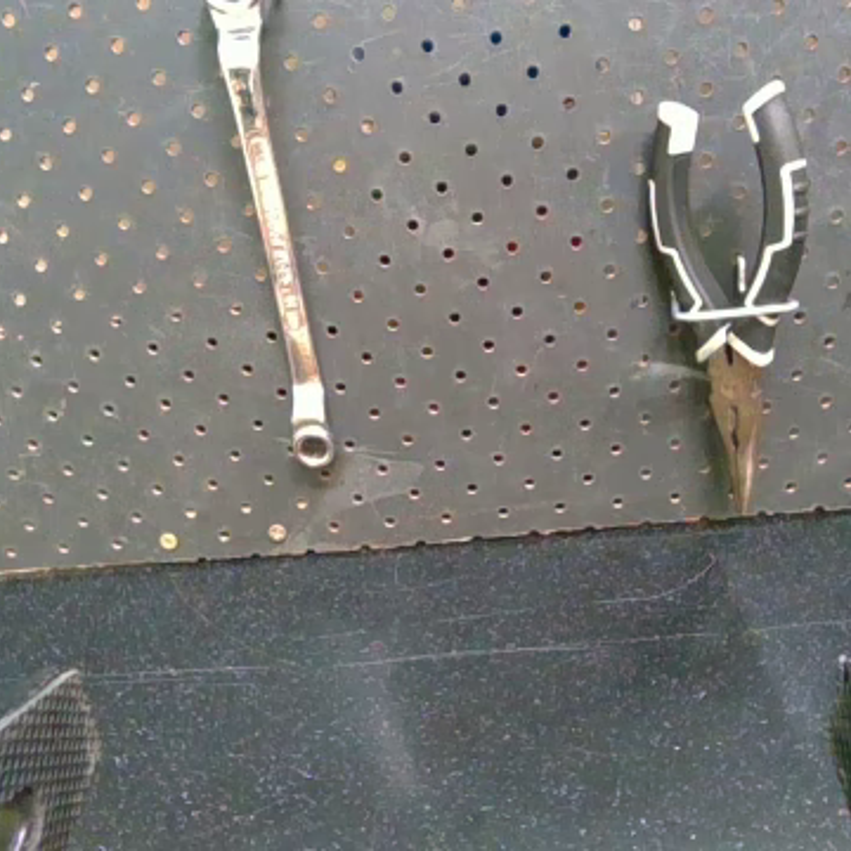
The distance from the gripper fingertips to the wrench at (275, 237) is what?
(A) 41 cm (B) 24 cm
B

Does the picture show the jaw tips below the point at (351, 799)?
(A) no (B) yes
A

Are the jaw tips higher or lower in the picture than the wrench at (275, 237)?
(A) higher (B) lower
B

